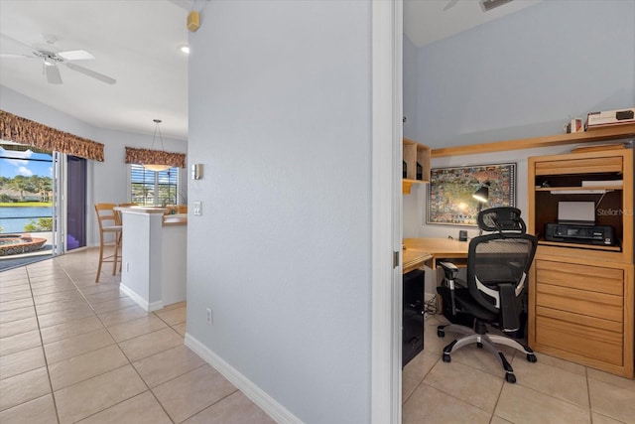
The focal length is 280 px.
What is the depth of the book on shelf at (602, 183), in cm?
201.2
